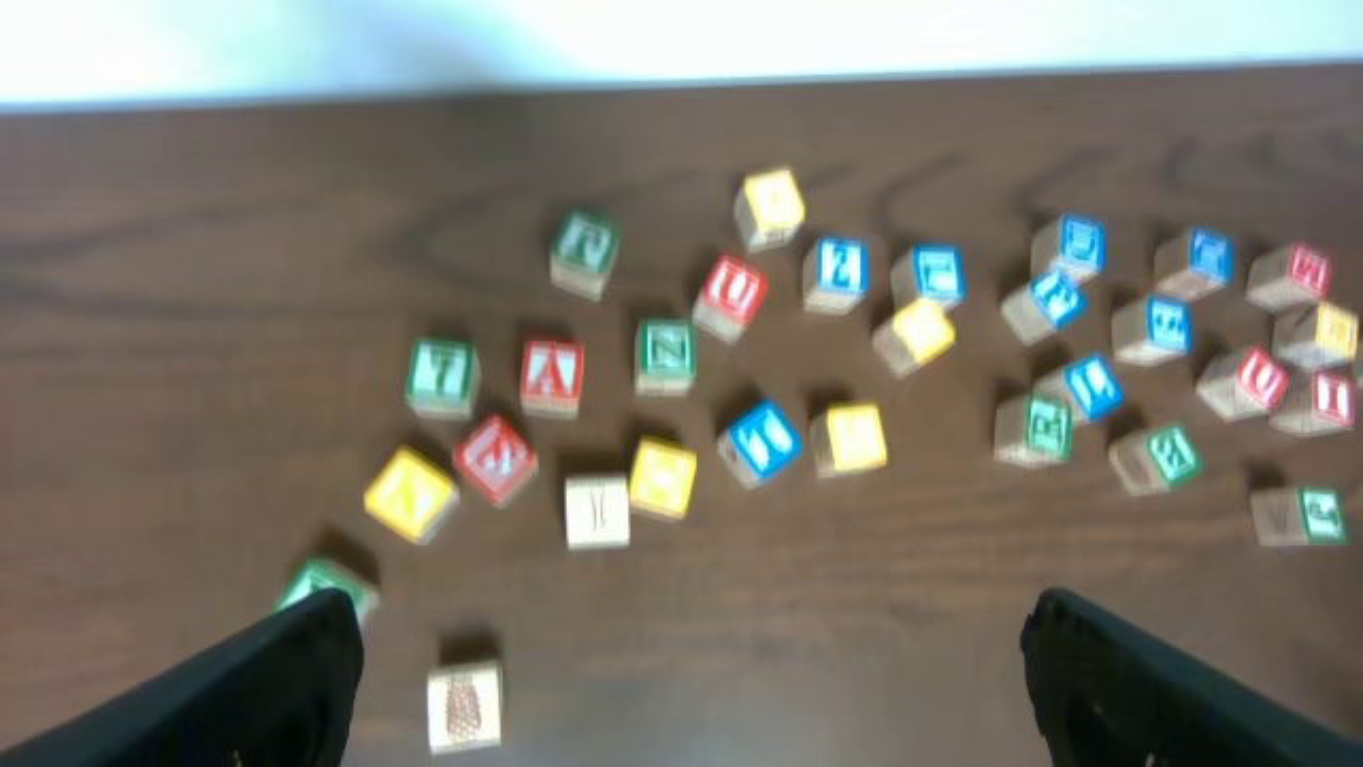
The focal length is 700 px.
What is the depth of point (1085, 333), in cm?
45.1
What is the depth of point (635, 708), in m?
0.344
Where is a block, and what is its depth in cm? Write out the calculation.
Location: (414, 493)
Opposite edges: (379, 473), (443, 518)
Span in the image = sqrt((443 - 379)^2 + (518 - 473)^2) = 78 px
Physical span ≈ 3.6 cm
Depth = focal length * physical span / span in the image = 700 * 3.6 / 78 = 32.3 cm
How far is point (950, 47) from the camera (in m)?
0.465
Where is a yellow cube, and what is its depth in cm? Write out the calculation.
Location: (665, 461)
Opposite edges: (654, 514), (670, 443)
Span in the image = sqrt((670 - 654)^2 + (514 - 443)^2) = 73 px
Physical span ≈ 3.6 cm
Depth = focal length * physical span / span in the image = 700 * 3.6 / 73 = 34.5 cm
